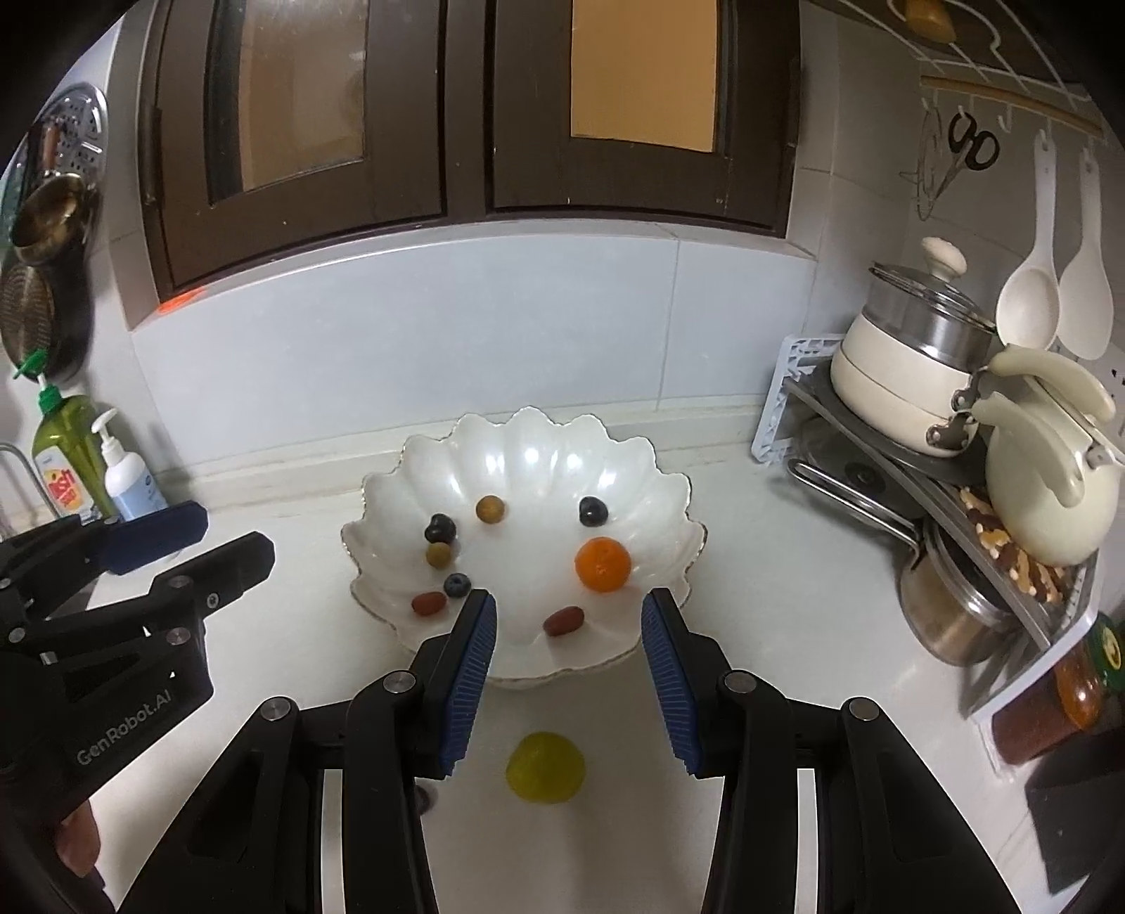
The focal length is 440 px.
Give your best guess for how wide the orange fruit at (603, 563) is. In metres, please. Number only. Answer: 0.045
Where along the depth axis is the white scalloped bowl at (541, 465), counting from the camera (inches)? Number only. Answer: 17.3
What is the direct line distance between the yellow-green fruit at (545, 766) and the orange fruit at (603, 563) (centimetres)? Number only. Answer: 16.4
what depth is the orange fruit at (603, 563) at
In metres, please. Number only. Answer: 0.335
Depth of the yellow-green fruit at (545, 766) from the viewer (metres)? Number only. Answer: 0.212
